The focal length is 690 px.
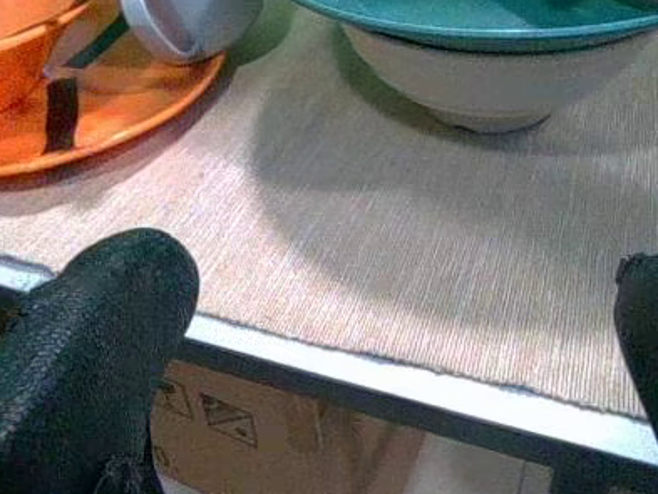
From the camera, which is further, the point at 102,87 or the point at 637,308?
the point at 102,87

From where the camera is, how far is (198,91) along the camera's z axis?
332mm

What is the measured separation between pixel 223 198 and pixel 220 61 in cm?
9.8

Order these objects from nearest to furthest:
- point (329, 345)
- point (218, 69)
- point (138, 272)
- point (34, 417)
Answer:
point (34, 417) < point (138, 272) < point (329, 345) < point (218, 69)

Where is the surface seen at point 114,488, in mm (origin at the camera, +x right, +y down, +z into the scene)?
(-22, 25, 72)

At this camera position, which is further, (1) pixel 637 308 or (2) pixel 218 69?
(2) pixel 218 69

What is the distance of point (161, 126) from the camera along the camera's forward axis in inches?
13.05

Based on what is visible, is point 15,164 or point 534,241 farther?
point 15,164

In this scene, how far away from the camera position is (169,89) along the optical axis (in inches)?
13.76

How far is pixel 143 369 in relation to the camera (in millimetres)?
82

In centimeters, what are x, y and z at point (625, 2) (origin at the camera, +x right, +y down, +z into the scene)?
(11.6, -9.6, 25.8)

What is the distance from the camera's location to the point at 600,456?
0.19 meters

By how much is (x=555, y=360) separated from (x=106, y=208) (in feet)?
0.62

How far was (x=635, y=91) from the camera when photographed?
1.048 feet

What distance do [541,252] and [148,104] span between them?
0.21m

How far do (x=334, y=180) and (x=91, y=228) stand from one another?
10.3 centimetres

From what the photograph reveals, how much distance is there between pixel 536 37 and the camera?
19.3cm

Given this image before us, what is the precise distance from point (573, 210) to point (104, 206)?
0.19 m

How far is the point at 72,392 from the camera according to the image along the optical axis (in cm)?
6.5

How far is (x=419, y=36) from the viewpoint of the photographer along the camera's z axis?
0.692 feet

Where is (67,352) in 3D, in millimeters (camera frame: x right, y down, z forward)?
(-25, 10, 66)

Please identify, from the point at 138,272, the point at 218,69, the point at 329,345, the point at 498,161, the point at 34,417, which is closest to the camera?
the point at 34,417

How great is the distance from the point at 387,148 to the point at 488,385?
5.13 inches
